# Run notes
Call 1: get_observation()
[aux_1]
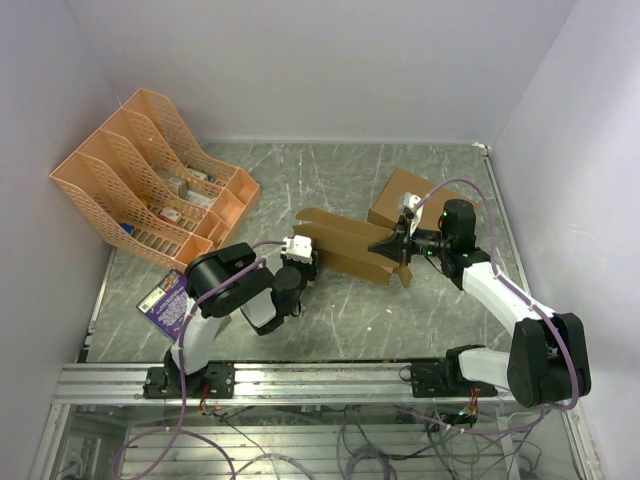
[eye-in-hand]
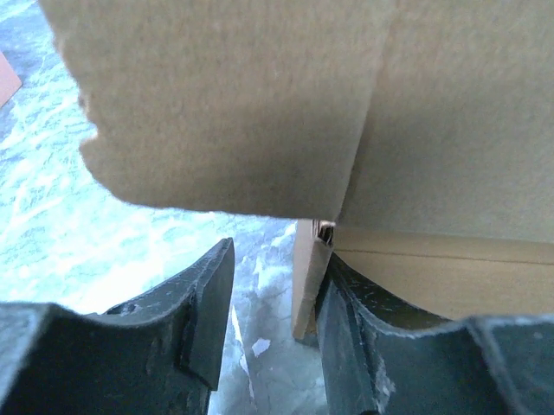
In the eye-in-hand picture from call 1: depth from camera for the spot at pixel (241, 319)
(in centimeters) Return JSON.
{"result_cm": 16.5}
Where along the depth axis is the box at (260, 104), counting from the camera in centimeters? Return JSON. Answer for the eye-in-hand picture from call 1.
{"result_cm": 5.5}
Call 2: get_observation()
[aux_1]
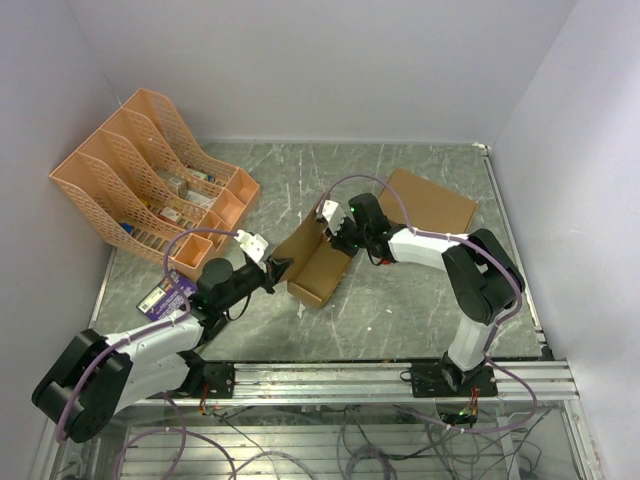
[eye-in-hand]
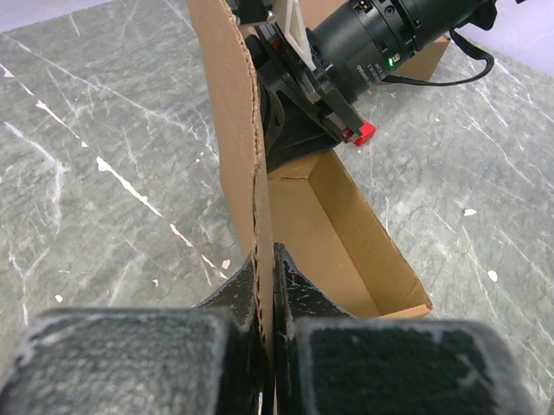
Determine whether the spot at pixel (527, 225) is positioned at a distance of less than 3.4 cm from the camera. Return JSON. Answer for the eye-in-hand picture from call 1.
{"result": false}
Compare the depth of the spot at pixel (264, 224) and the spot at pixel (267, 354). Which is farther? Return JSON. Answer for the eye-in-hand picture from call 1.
{"result": "spot at pixel (264, 224)"}
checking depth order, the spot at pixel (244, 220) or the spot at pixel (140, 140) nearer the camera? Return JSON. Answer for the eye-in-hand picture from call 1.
{"result": "spot at pixel (140, 140)"}
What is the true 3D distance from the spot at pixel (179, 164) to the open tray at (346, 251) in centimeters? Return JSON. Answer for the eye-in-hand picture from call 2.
{"result_cm": 18.6}
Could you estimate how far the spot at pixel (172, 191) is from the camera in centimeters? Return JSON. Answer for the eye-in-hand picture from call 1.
{"result_cm": 6.7}
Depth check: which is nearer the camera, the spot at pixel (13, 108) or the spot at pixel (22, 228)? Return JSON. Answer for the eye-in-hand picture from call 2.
{"result": "spot at pixel (22, 228)"}
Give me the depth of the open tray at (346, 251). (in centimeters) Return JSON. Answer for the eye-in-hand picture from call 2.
{"result_cm": 29.7}
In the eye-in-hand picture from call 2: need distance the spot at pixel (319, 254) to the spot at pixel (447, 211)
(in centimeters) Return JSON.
{"result_cm": 15.6}
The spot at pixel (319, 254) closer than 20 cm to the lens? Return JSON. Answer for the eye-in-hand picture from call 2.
{"result": false}
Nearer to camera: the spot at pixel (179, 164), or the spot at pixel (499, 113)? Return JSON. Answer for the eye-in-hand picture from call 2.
{"result": "spot at pixel (179, 164)"}
